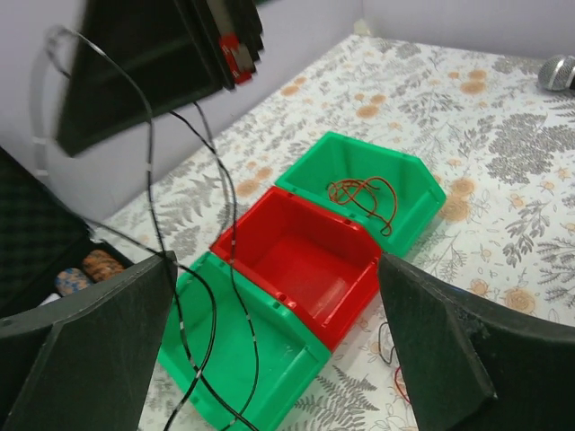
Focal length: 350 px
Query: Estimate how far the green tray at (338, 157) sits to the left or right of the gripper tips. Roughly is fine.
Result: 3 inches to the right
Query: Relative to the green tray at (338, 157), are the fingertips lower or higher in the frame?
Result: lower
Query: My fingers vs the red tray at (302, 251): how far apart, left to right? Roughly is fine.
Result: 1 inch to the right
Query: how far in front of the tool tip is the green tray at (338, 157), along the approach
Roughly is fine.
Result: 13 inches
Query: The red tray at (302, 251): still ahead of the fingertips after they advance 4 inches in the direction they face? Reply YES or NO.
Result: YES
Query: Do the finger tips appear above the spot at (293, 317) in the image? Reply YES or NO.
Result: YES
